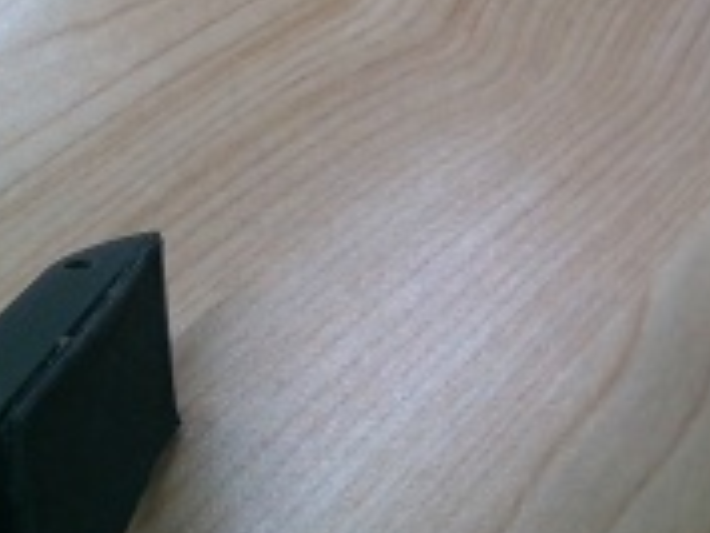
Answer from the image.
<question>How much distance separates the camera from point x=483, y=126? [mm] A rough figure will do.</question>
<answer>123 millimetres.</answer>
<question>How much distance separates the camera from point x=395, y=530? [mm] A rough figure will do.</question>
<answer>98 millimetres.</answer>
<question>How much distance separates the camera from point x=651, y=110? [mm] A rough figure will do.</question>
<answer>123 millimetres.</answer>
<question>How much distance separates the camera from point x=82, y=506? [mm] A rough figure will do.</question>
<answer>73 millimetres.</answer>
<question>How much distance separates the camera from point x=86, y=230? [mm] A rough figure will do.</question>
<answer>117 millimetres.</answer>
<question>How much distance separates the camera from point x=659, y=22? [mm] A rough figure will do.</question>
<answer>131 millimetres.</answer>
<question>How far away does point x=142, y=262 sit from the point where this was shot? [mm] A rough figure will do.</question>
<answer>86 millimetres.</answer>
